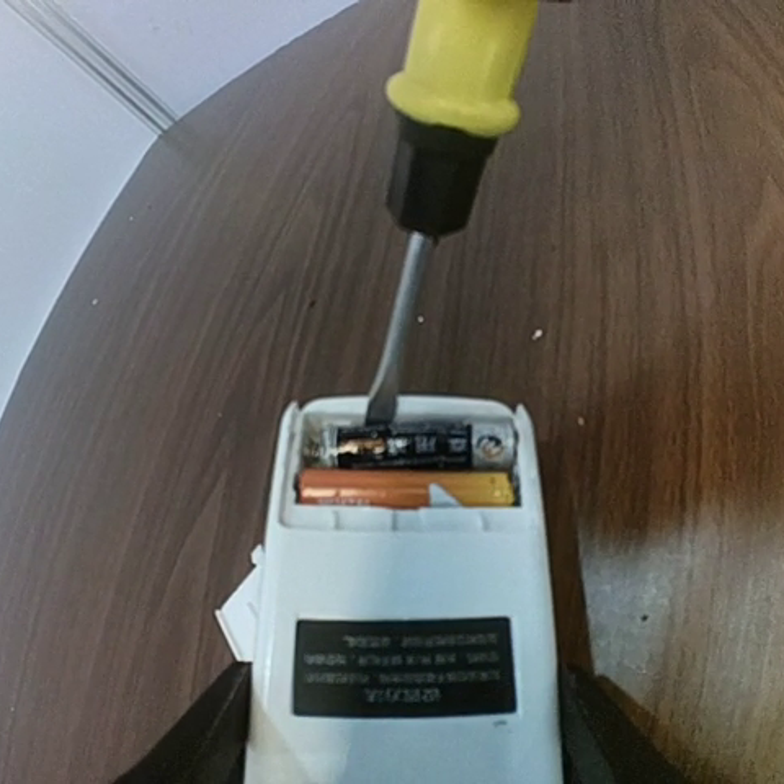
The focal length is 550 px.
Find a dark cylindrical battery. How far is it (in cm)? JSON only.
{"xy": [484, 445], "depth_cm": 11.6}
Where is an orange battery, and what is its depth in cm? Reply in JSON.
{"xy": [392, 489], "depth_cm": 10.8}
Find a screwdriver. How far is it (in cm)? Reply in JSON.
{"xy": [454, 105], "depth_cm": 6.4}
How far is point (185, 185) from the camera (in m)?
0.414
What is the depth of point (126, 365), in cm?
30.2
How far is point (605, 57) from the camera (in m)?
0.186
